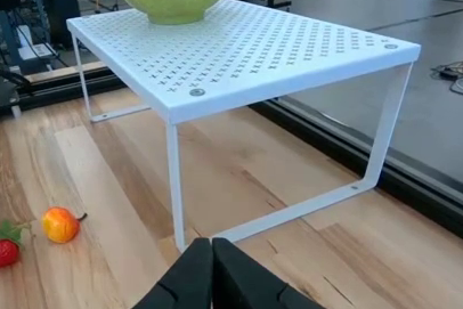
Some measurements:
gripper opening for the small round orange fruit seen at x=59, y=222:
3.2 centimetres
nearest pick (the small round orange fruit seen at x=59, y=222, the white perforated metal stand seen at x=210, y=66):
The white perforated metal stand
